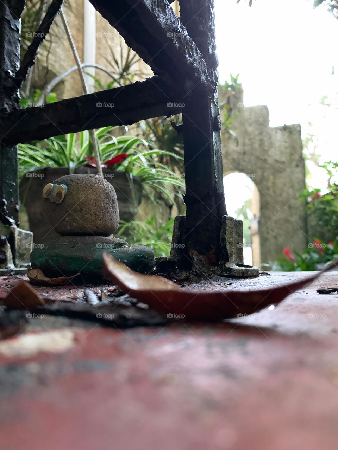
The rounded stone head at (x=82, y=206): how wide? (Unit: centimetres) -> 6.8 cm
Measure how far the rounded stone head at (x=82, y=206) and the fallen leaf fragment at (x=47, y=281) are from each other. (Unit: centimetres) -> 9.2 cm
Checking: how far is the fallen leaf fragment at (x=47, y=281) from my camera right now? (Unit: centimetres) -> 48.7 cm
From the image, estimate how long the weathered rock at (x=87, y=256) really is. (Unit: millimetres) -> 130 mm
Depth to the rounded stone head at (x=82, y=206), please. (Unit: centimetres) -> 52.8 cm
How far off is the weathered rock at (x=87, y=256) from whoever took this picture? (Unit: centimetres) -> 50.0 cm
